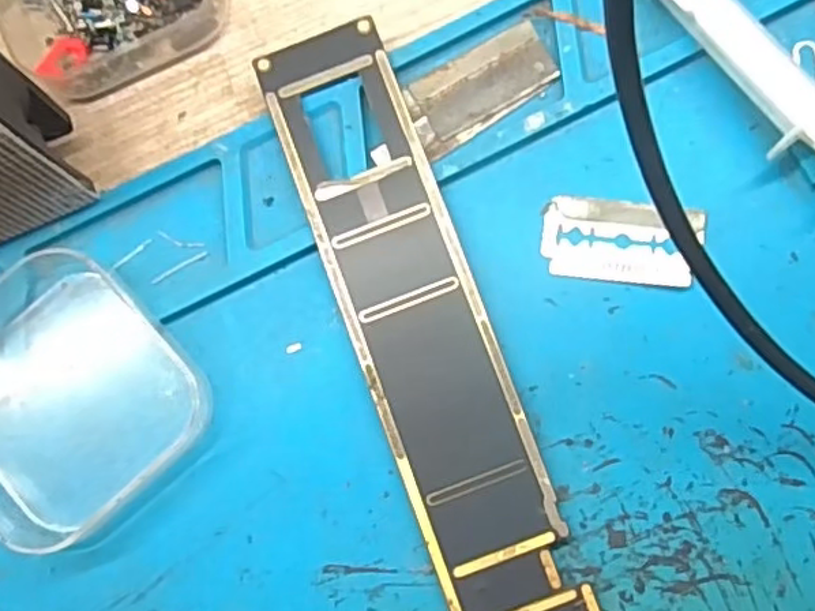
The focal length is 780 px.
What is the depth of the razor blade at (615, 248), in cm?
20.9
